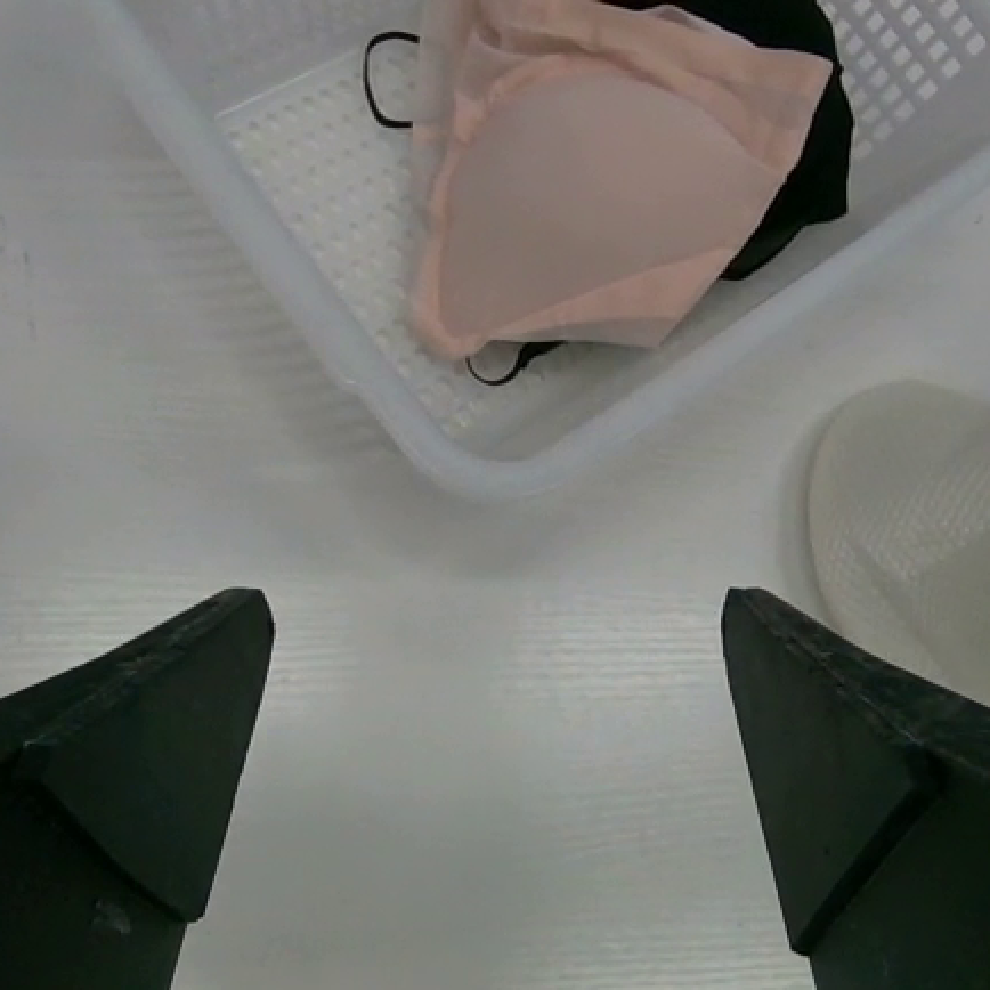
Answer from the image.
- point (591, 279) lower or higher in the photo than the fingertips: higher
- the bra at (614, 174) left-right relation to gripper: right
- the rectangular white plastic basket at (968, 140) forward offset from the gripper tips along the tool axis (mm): 294
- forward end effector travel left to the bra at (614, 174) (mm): 246
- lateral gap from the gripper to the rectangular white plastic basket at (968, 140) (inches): 8.0 right
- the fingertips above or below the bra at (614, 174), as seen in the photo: below
